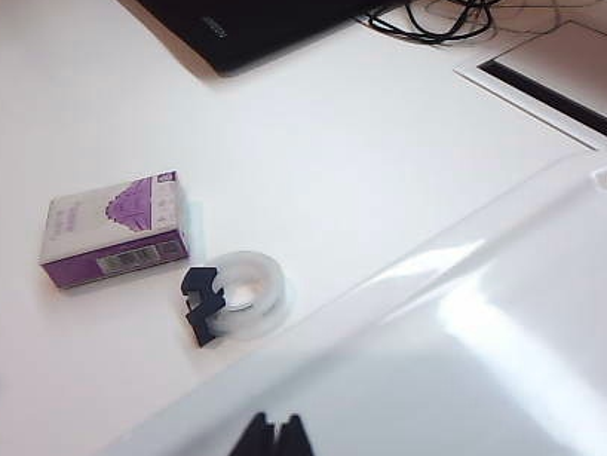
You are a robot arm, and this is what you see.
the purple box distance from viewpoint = 364 millimetres
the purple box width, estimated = 54 millimetres
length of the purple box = 77 millimetres
